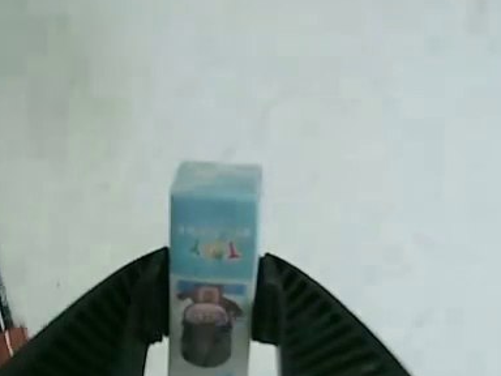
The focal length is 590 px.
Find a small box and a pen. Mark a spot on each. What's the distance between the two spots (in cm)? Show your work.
Small box: pixel (213, 247), depth ≈ 11.7 cm
Pen: pixel (4, 337), depth ≈ 24.0 cm
Offset across the image ≈ 10.1 cm
Depth offset = 24.0 − 11.7 = 12.3 cm
Distance = √(offset across the image² + depth offset²) = √(10.1² + 12.3²) = 15.9 cm
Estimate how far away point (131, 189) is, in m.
0.256
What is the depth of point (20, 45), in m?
0.249
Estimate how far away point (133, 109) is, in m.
0.258
